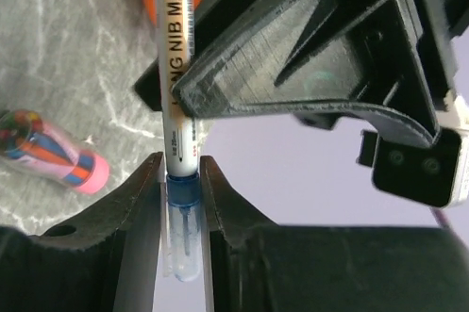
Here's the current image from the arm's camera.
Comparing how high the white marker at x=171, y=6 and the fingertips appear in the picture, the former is higher.
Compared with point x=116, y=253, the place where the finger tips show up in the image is higher.
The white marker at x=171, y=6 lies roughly 6.7 centimetres from the fingertips.
